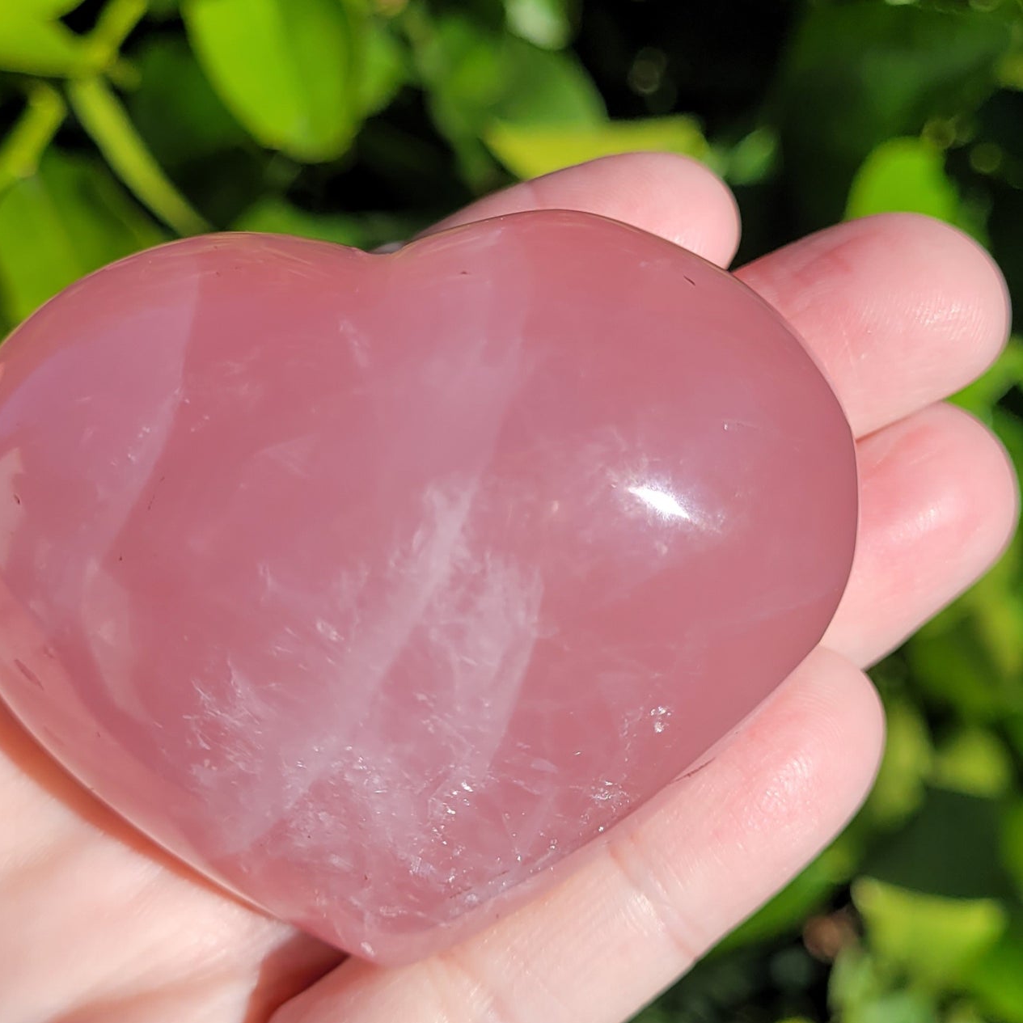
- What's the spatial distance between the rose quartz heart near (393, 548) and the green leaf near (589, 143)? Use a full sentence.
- In the real scene, the rose quartz heart near (393, 548) and the green leaf near (589, 143) are separated by 6.0cm, point to point.
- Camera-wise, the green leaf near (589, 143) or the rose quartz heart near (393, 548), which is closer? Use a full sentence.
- Between the green leaf near (589, 143) and the rose quartz heart near (393, 548), the one more in the foreground is the rose quartz heart.
